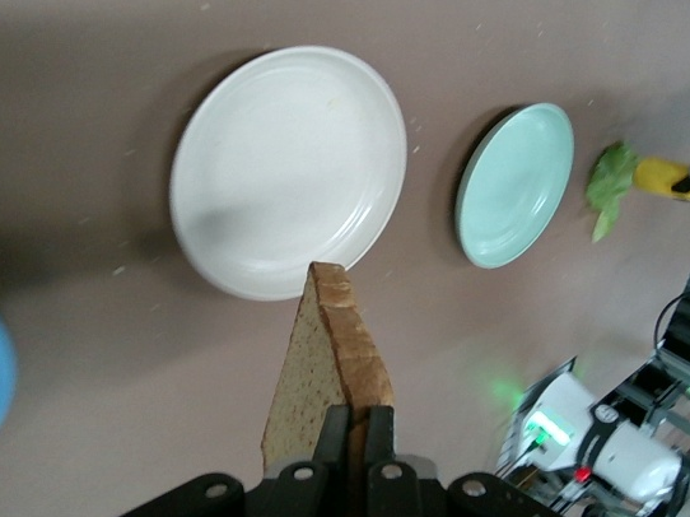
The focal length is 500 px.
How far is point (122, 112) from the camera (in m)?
0.302
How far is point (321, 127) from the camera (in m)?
0.390
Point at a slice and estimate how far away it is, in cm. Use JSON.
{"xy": [329, 364], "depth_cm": 17.3}
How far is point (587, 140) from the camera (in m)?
0.694
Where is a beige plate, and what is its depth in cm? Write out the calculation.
Pixel: (287, 169)
Edge pixels: (176, 233), (400, 108)
Apparent size = sqrt((400 - 176)**2 + (233 - 108)**2) = 257 px
Actual size ~ 20.0 cm
Distance from the camera = focal length * actual size / apparent size = 500 * 20.0 / 257 = 38.9 cm
